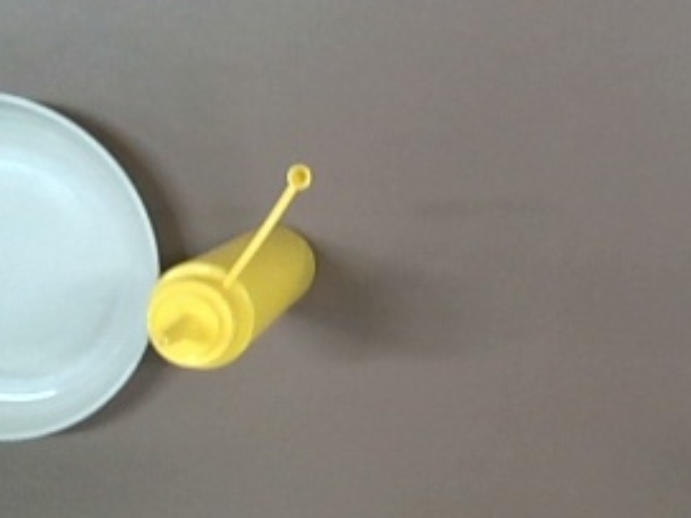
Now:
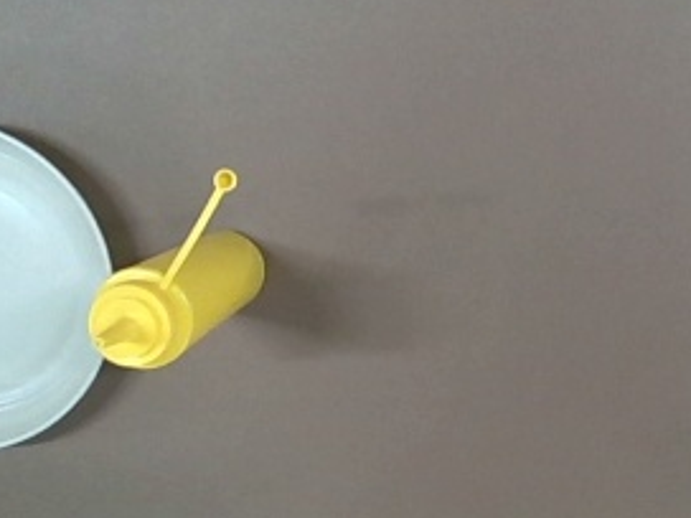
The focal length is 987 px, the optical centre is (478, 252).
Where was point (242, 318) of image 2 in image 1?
[289, 317]
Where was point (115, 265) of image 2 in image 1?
[164, 255]
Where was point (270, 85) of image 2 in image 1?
[332, 77]
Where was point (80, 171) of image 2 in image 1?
[129, 155]
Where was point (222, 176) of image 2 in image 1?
[296, 173]
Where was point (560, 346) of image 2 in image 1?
[614, 363]
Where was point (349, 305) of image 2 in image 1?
[399, 310]
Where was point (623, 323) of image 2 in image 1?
[680, 343]
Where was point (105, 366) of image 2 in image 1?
[148, 360]
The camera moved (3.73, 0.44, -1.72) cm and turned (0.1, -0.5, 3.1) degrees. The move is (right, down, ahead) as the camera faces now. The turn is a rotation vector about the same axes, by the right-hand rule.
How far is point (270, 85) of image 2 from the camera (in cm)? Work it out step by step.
Same point in image 1: (332, 77)
Lens distortion: small
With the camera's turn undone = (332, 77) rotated by (-0.1, 0.5, -3.1) degrees = (332, 87)
Shift in x = 332 - 270 = 62 px
Pixels from centre = 332 - 478 = -146 px
Depth = (focal length · move right - pixels from centre · move ahead) / shift = (987 · 3.73 - (-146) · (-1.72)) / 62 = (3681.51 - 251.12) / 62 = 3430.39 / 62 = 55.3 cm
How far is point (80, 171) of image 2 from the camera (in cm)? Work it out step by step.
Same point in image 1: (129, 155)
Lens distortion: small
With the camera's turn undone = (129, 155) rotated by (-0.1, 0.5, -3.1) degrees = (134, 176)
Shift in x = 134 - 80 = 54 px
Pixels from centre = 134 - 478 = -344 px
Depth = (focal length · move right - pixels from centre · move ahead) / shift = (987 · 3.73 - (-344) · (-1.72)) / 54 = (3681.51 - 591.68) / 54 = 3089.83 / 54 = 57.2 cm
